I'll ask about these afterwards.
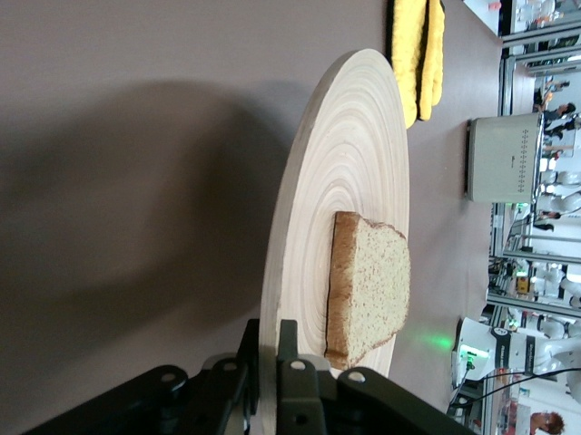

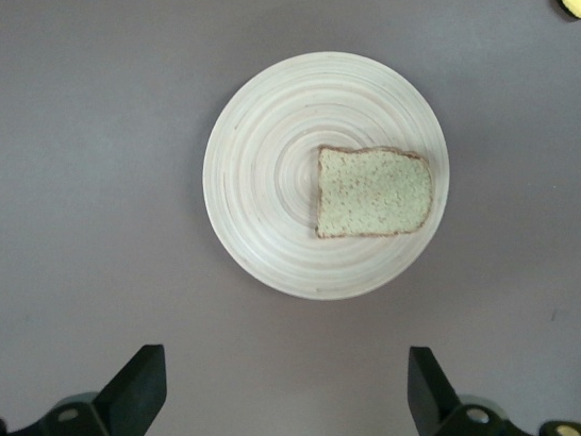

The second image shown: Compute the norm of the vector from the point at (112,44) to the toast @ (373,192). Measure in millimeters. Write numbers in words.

Three hundred fifty-five millimetres

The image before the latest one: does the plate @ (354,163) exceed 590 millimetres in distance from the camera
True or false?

False

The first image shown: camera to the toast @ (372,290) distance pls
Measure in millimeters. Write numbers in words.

Two hundred eighty-three millimetres

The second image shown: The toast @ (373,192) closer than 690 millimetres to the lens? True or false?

True

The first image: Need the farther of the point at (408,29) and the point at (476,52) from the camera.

The point at (476,52)

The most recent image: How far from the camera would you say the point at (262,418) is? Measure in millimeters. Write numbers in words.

Six hundred twelve millimetres

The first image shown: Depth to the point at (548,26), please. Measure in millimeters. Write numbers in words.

One thousand three hundred fifty-one millimetres

